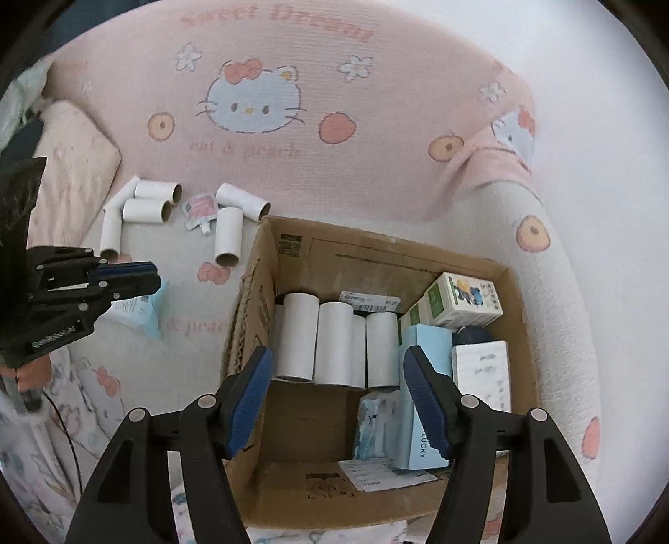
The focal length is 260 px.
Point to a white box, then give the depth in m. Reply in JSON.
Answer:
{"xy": [481, 373], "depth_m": 0.218}

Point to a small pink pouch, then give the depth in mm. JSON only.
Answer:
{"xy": [201, 211], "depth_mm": 390}

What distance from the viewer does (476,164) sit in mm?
337

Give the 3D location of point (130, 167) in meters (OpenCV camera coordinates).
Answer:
(-0.445, -0.246, 0.374)

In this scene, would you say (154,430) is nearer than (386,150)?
Yes

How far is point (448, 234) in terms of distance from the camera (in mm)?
411

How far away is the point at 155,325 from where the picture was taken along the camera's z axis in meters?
0.28

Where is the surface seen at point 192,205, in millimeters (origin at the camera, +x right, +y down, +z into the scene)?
(-258, -136, 392)

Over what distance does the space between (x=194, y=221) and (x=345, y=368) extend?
34.3cm

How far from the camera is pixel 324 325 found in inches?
11.17

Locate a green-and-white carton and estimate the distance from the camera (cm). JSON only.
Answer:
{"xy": [460, 301], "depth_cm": 23.8}

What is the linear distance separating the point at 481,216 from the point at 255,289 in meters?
0.33

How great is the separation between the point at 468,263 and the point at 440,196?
8.82 inches

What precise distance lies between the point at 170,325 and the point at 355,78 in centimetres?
48.2

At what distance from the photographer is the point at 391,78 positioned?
31.9 centimetres

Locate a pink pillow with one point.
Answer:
[71, 184]

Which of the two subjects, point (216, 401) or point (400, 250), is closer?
point (216, 401)

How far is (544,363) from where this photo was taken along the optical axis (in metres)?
0.19

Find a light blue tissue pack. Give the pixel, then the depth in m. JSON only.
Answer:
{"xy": [142, 312], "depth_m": 0.272}

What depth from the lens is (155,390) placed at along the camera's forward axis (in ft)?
0.85

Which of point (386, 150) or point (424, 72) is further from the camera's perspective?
point (386, 150)

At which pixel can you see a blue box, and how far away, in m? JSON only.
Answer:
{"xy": [414, 435], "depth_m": 0.193}

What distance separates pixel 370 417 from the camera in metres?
0.25
